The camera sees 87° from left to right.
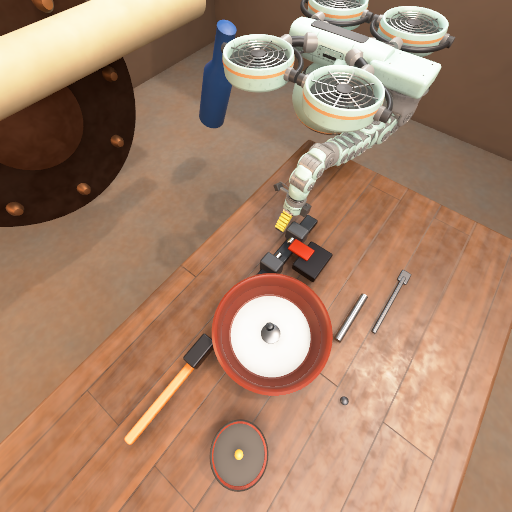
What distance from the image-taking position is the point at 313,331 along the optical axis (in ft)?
2.698

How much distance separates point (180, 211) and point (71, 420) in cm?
152.1

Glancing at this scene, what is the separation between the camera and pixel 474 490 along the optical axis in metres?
1.269

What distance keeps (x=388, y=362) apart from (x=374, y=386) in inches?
3.35

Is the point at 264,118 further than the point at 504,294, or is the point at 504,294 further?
the point at 264,118

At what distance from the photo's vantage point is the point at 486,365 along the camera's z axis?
80.0 centimetres

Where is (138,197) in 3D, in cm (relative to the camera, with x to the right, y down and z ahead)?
(-91.5, -45.6, 209.2)

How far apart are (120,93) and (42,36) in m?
0.434

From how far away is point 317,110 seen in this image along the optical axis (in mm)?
767

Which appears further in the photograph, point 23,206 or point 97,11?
point 23,206

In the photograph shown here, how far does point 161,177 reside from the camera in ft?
7.190

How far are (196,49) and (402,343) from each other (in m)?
3.677

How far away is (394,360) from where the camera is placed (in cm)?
80.5

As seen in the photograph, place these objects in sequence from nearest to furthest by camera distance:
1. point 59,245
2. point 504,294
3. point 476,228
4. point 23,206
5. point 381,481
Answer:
point 381,481 → point 504,294 → point 476,228 → point 23,206 → point 59,245

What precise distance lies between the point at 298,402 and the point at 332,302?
320 millimetres

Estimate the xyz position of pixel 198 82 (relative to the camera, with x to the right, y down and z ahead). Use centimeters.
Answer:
(-60.5, -182.6, 282.7)

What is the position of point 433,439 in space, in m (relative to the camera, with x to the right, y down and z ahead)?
(0.471, 0.487, 0.712)

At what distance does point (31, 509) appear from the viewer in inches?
25.27

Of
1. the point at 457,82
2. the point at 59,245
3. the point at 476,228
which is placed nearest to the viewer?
the point at 476,228

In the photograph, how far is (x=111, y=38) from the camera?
1002 millimetres

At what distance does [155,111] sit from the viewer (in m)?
2.594

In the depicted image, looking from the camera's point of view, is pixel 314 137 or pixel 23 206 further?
pixel 314 137

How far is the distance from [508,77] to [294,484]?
2868mm
